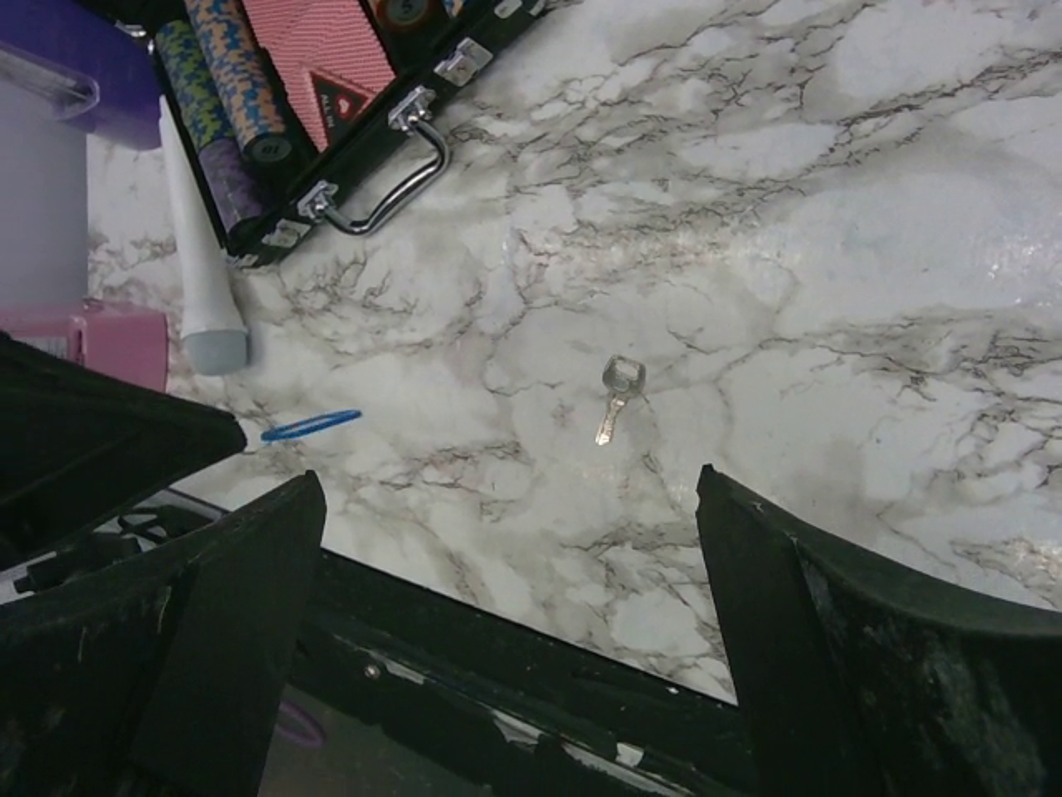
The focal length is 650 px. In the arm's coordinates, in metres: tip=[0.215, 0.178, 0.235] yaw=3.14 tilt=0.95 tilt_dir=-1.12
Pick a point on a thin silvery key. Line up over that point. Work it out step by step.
Thin silvery key: pixel (624, 374)
Spot straight below the gripper: (746, 419)
Error right in the picture ≈ -0.067 m
Error up in the picture ≈ 0.024 m
Picture right, in the arm's axes = (cos(yaw), sin(yaw)) = (cos(3.14), sin(3.14)) = (-1.000, 0.002)
Picture up, in the arm's axes = (-sin(yaw), cos(yaw)) = (-0.002, -1.000)
Move = error right * picture right + error up * picture up = -0.067 * (-1.000, 0.002) + 0.024 * (-0.002, -1.000) = (0.067, -0.024) m
Goal = tip + move = (0.215, 0.178) + (0.067, -0.024) = (0.282, 0.154) m
Length of the move = sqrt(0.067^2 + (-0.024)^2) = 0.071 m
Already lined up (within 0.02 m)? 0.071 >= 0.02, so no
